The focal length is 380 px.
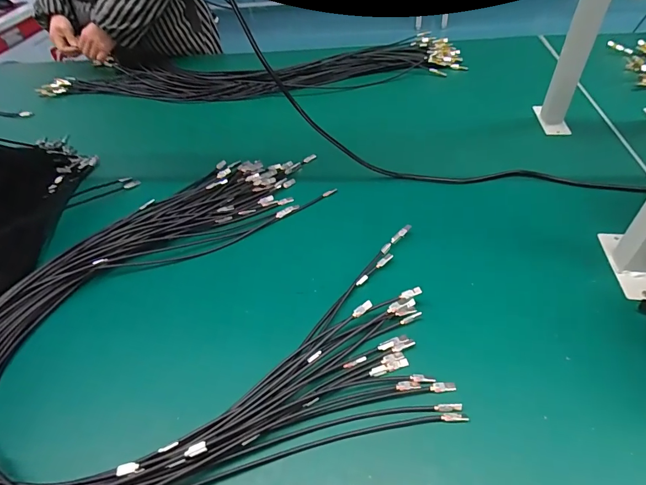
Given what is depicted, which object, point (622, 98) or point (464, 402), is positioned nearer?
point (464, 402)

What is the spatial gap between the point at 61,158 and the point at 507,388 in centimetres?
74.1

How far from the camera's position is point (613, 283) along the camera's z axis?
16.30 inches

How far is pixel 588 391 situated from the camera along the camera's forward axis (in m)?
0.34

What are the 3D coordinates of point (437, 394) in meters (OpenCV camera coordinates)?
(0.106, 0.139, 0.349)

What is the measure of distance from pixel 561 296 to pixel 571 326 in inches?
1.45

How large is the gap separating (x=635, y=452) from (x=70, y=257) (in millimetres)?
620

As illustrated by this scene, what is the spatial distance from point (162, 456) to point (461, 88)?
79.4 cm

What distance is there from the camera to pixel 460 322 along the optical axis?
0.40 metres

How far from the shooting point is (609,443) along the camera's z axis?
1.016ft

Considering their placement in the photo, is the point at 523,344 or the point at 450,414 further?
the point at 523,344

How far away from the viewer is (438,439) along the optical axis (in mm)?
323

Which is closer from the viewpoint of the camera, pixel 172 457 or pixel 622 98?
pixel 172 457

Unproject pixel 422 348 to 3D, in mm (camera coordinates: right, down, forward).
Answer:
(101, 107, 383)

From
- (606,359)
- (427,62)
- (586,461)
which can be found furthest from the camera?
(427,62)

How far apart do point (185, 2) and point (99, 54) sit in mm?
264

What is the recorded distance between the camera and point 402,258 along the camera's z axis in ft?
1.52

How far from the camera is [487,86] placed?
75.5 centimetres

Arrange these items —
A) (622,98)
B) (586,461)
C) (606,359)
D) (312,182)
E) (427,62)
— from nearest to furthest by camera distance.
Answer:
(586,461), (606,359), (312,182), (622,98), (427,62)

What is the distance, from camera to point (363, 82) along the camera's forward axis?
83.6 centimetres

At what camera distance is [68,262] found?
19.17 inches

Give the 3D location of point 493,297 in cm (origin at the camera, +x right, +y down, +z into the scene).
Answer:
(18.9, 6.1, 41.9)

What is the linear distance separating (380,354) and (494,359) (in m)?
0.11
